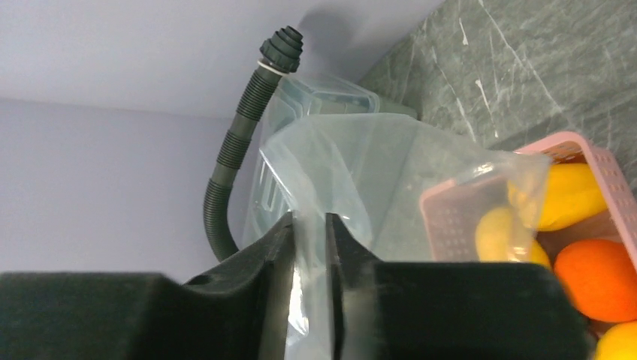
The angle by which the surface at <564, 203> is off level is 22 degrees.
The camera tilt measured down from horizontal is 30 degrees.
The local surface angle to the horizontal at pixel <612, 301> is 31 degrees.
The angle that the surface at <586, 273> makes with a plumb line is 83 degrees.
